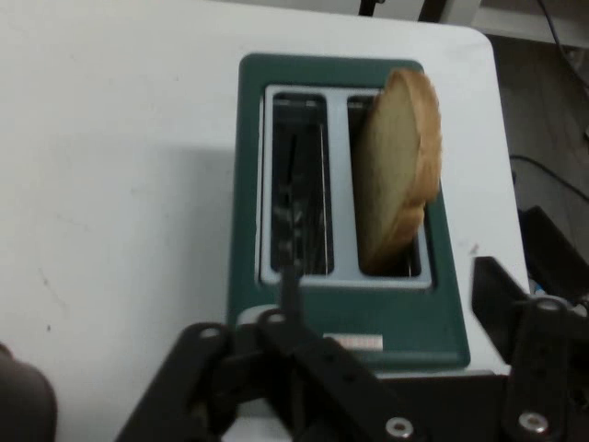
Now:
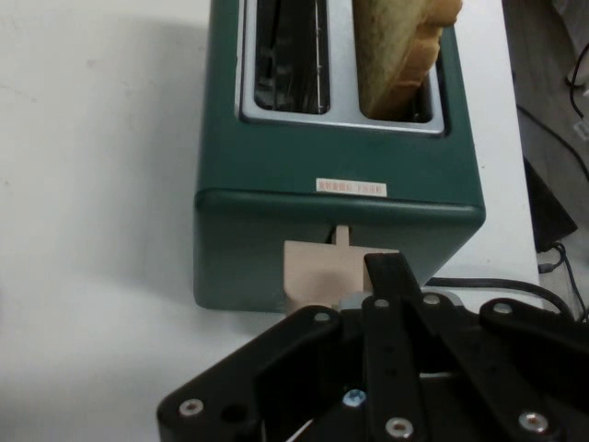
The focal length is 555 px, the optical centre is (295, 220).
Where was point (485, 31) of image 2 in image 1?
[485, 136]
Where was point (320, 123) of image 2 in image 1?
[326, 284]
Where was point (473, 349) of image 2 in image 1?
out of view
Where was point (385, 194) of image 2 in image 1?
[381, 346]
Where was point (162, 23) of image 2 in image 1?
[195, 149]
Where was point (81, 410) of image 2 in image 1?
out of view
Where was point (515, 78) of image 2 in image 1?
[534, 136]
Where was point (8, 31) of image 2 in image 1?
[63, 165]
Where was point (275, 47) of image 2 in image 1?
[291, 184]
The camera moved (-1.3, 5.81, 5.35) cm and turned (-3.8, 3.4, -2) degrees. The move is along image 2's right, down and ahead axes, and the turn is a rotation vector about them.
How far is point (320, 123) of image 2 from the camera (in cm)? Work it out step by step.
In image 1: (326, 284)
Lens distortion: small
With the camera's turn undone = (326, 284) rotated by (3.8, -3.4, 2) degrees = (291, 247)
Disparity in y = 247 - 123 = 124 px
Pixels from centre = 247 - 220 = 27 px
Depth = (focal length * move down - pixels from centre * move ahead) / disparity = (555 * 5.81 - 27 * 5.35) / 124 = (3224.55 - 144.45) / 124 = 3080.1 / 124 = 24.8 cm
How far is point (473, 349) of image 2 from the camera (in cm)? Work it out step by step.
In image 1: out of view, so can't triangulate
Depth by eye ≈ 11.9 cm
